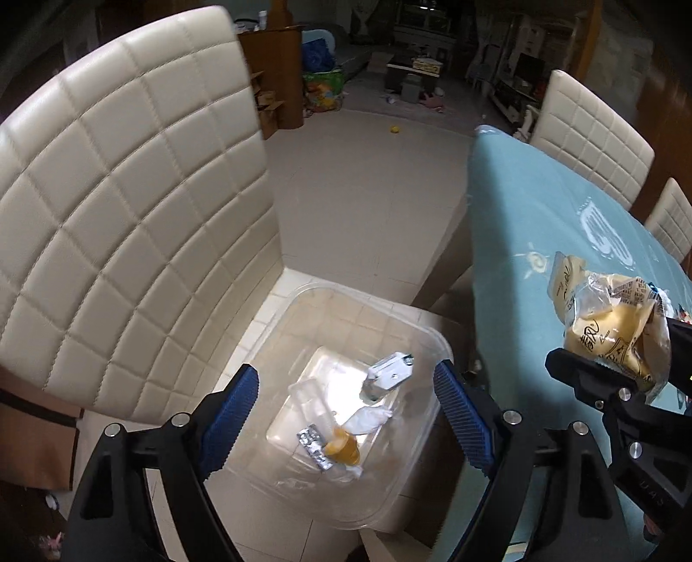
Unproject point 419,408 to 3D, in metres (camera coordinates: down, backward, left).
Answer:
(0.148, -0.311, -0.095)

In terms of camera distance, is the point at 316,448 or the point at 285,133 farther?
the point at 285,133

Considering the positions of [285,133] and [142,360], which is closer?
[142,360]

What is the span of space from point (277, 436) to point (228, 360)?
16.6cm

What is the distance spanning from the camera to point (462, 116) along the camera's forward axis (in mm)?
2283

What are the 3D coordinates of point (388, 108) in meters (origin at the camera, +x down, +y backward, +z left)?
(-1.812, -2.116, -0.411)

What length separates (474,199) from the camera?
1.155 ft

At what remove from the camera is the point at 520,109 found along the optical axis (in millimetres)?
1980

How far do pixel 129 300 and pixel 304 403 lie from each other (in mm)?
306

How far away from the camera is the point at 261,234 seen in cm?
38.9

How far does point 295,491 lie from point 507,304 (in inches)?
15.16

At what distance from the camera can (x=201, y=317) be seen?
329 mm

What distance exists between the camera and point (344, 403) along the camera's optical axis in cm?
40.6

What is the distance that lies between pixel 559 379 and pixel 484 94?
4.744 metres

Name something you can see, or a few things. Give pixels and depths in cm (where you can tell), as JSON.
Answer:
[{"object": "clear plastic bin", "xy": [427, 341]}, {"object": "cream quilted chair", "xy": [129, 207], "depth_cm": 17.1}, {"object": "yellow wrapper", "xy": [343, 450], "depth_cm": 32.7}]

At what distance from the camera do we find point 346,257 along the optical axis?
45.27 inches

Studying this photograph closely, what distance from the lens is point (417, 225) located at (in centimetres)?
127.4

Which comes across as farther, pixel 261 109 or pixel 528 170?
pixel 261 109
